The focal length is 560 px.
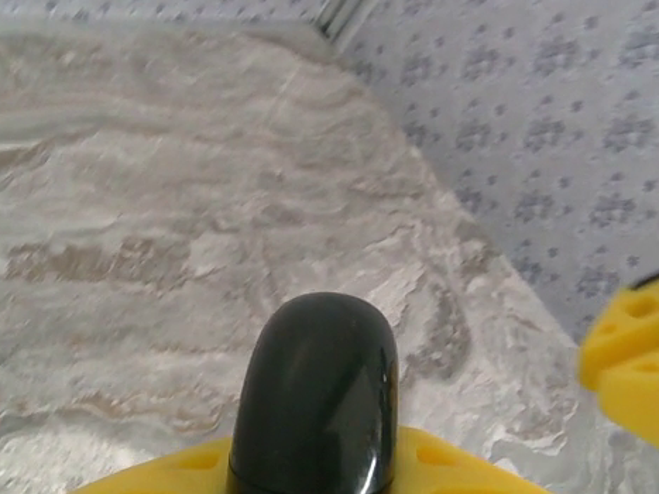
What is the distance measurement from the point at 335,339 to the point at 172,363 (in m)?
0.297

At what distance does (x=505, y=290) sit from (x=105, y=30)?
48.1cm

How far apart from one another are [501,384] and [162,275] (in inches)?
12.80

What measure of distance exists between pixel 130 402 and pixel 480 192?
0.556 m

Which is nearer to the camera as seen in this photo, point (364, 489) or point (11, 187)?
point (364, 489)

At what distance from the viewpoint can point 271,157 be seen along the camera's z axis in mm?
517

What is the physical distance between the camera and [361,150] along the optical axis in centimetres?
61.5

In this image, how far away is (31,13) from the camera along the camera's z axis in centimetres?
45.8

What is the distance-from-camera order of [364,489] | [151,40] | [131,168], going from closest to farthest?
1. [364,489]
2. [131,168]
3. [151,40]

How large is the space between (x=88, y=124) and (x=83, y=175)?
5.3cm

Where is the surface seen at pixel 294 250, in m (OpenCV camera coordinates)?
(-0.030, 0.003, 0.462)

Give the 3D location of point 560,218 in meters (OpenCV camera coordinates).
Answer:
(0.280, -0.035, 0.694)

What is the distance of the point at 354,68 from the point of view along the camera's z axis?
0.800m

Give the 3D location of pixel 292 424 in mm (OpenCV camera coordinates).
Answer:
(-4, 20, 61)

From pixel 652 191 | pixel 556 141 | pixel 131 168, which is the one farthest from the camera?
pixel 556 141

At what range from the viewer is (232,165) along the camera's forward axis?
1.572 ft

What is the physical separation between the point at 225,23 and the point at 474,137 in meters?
0.341

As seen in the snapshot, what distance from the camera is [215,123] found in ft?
1.637

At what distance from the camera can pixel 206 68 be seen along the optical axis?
540mm

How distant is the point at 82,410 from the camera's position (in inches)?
11.51

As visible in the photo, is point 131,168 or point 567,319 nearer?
point 131,168

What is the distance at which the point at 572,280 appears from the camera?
70.6 centimetres

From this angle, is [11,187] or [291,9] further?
[291,9]
